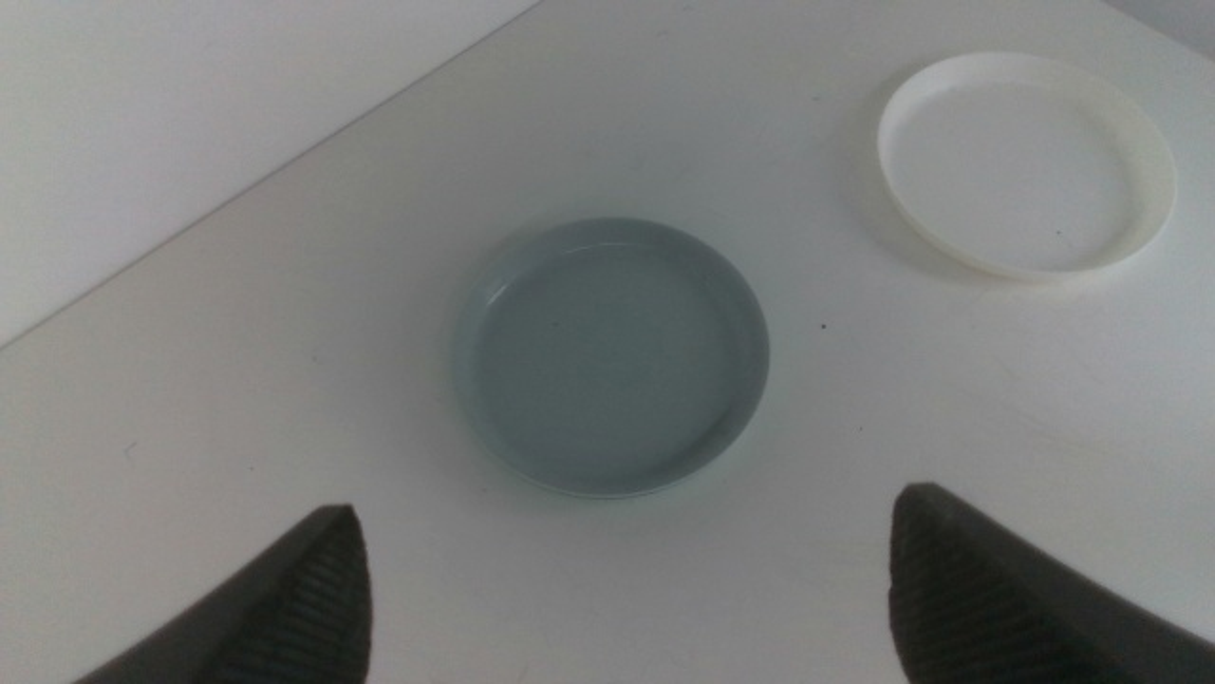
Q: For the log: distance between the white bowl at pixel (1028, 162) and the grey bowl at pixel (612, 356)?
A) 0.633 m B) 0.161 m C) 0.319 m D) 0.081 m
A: C)
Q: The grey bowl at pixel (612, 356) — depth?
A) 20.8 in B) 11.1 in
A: A)
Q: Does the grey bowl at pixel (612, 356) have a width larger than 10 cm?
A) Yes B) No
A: A)
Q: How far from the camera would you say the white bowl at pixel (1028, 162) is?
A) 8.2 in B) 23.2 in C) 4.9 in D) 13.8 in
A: B)
